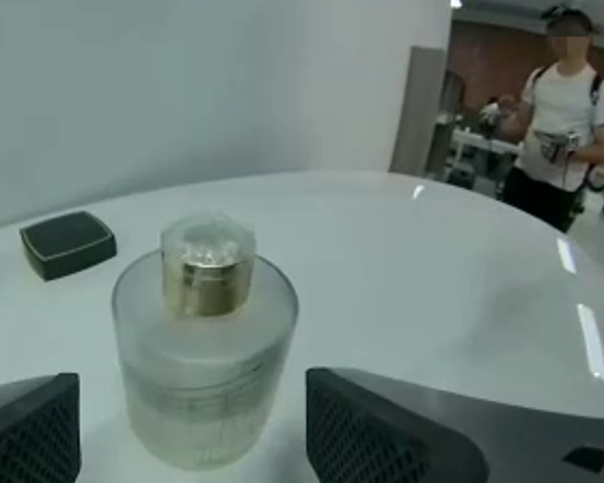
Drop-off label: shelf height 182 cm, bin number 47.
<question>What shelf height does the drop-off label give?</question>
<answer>182 cm</answer>
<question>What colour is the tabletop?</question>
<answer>White</answer>
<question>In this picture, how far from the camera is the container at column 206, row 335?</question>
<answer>About 8.7 centimetres</answer>
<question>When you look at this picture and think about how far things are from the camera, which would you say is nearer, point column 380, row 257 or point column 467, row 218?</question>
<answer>Point column 380, row 257</answer>
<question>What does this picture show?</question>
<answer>A clear bottle with a gold-coloured cap stands on a white table between two dark gripper jaws, with a small dark square object nearby and a person in a white T-shirt in the background.</answer>
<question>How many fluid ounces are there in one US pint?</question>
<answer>16 fluid ounces</answer>
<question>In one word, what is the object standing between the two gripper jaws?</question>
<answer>Bottle</answer>
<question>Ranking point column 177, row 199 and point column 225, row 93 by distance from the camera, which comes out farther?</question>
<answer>Point column 225, row 93</answer>
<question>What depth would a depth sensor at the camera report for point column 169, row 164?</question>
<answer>About 39.4 centimetres</answer>
